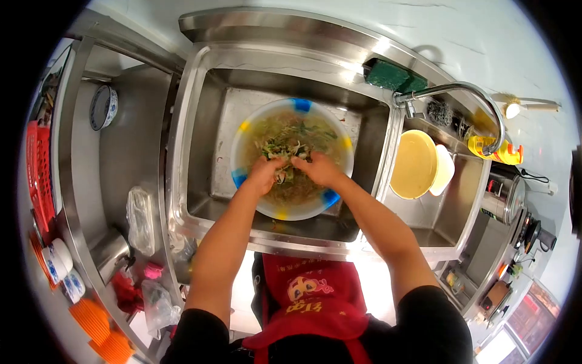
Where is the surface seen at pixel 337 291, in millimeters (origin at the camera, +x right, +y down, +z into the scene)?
(106, 296, 489)

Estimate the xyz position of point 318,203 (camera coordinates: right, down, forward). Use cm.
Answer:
(5.5, 3.8, 60.8)

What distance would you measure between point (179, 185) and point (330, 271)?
0.530 metres

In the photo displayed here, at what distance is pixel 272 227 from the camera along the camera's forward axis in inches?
21.24

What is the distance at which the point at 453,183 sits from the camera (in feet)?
2.231

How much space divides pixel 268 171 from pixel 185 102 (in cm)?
29.1

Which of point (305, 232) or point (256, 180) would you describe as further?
point (305, 232)

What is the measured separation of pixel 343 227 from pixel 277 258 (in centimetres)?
25.2

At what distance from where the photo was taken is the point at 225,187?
0.649 meters

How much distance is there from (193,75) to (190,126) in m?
0.140

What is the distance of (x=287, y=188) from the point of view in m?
0.597

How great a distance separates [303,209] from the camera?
0.601 m

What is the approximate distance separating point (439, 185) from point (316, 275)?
648 millimetres

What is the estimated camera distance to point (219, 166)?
61.7 cm

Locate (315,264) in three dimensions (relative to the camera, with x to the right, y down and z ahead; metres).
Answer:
(0.049, 0.249, 0.602)

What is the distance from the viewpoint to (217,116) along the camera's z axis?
0.540 meters

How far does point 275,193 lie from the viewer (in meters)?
0.600

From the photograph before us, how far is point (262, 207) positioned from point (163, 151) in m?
0.432

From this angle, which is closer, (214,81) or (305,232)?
(214,81)

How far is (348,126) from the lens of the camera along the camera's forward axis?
613mm
